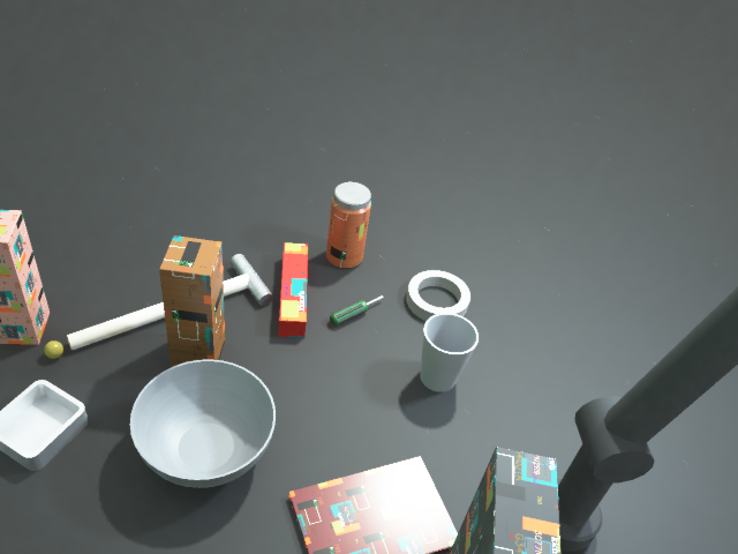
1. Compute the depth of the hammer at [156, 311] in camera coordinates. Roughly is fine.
112 cm.
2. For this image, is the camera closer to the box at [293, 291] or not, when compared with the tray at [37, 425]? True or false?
False.
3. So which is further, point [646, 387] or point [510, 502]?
Point [646, 387].
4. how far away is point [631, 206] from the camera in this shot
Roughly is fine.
153 cm.
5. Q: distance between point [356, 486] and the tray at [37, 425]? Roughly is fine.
45 cm.
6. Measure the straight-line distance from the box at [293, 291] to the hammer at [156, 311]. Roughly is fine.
22 cm.
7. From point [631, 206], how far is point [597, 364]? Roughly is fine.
48 cm.
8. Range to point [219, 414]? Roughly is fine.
102 cm.
